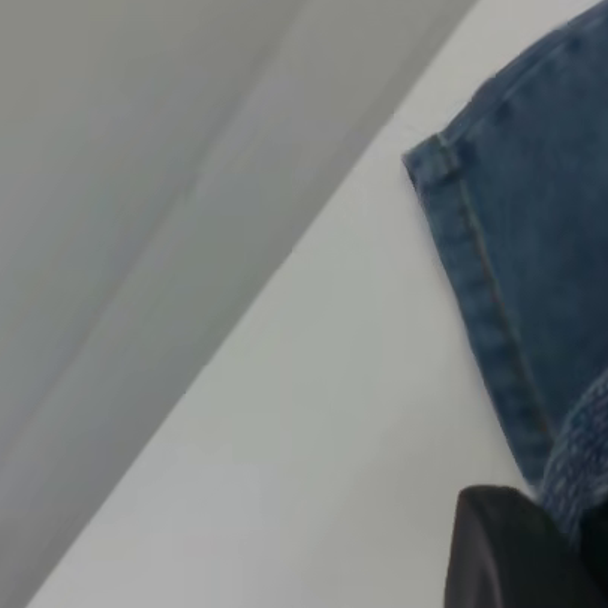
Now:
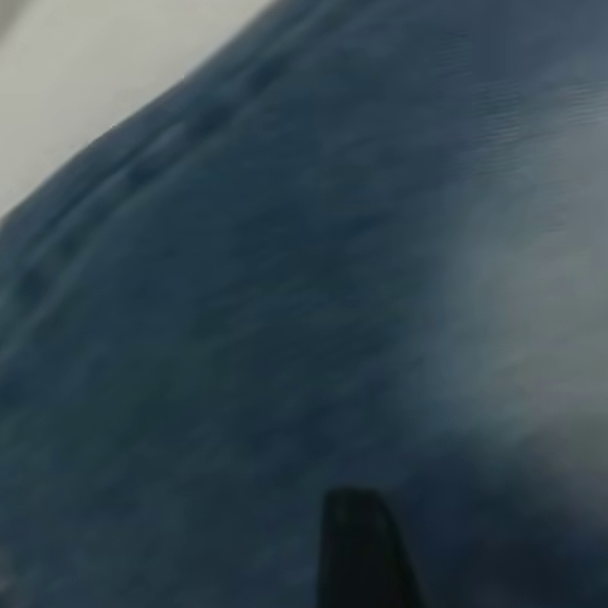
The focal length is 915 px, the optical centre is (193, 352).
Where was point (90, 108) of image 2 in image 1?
[549, 21]
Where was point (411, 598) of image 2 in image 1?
on the gripper
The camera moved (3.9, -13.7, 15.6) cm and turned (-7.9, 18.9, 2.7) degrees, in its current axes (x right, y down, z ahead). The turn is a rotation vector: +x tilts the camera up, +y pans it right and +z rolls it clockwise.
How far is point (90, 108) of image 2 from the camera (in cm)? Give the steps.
Match in image 1: (549, 21)
Lens distortion: small
Corrected for the turn = (549, 21) rotated by (7.9, -18.9, -2.7) degrees = (223, -112)
Parallax in y = -112 - 108 = -220 px
Pixels from centre = -112 - 352 = -464 px
Depth = (focal length * move down - pixels from centre * move ahead) / parallax = (915 * (-13.7) - (-464) * 15.6) / (-220) = (-12535.5 - (-7238.4)) / (-220) = -5297.1 / (-220) = 24.1 cm
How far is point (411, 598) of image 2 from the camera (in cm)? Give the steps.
Match in image 1: it moves with the camera, so can't triangulate
Depth by eye ~ 9.4 cm
